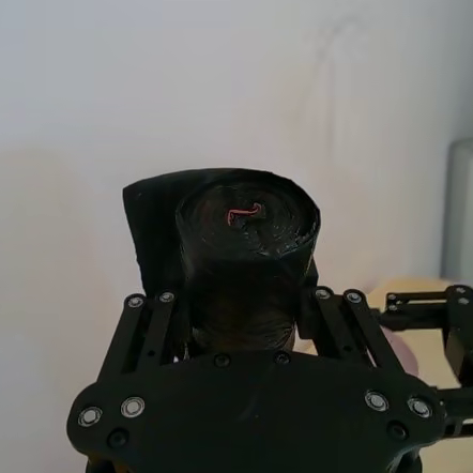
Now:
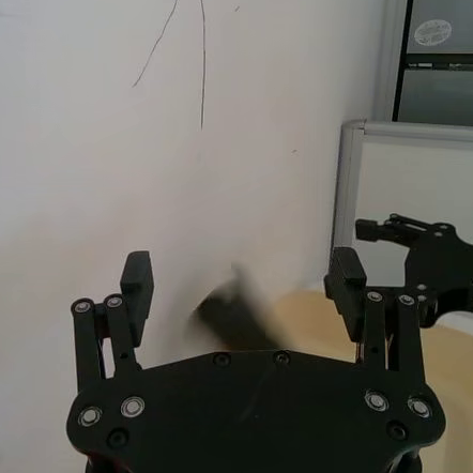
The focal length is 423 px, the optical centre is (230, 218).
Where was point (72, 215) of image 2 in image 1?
hidden
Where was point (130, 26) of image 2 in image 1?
[285, 99]
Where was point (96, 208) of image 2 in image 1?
hidden
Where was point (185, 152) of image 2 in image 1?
[316, 173]
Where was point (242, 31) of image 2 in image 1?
[356, 87]
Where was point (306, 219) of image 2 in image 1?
[416, 227]
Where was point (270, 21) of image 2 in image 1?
[378, 75]
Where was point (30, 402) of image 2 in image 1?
hidden
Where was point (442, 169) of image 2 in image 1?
out of view
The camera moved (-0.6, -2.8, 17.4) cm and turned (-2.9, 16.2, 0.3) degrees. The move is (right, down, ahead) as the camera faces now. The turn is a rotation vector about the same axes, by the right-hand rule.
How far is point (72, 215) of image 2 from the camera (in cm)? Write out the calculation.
Same point in image 1: hidden, so can't triangulate
Depth ≈ 24.8 cm
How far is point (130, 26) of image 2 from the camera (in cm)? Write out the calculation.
Same point in image 1: (285, 99)
Lens distortion: small
Without the rotation = (285, 99) rotated by (2.9, -16.2, -0.3) degrees = (164, 75)
Disparity in y = 75 - 26 = 49 px
Pixels from centre = 75 - 218 = -143 px
Depth = (focal length · move down - pixels from centre · move ahead) / disparity = (423 · (-2.8) - (-143) · 17.4) / 49 = (-1184.4 - (-2488.2)) / 49 = 1303.8 / 49 = 26.6 cm
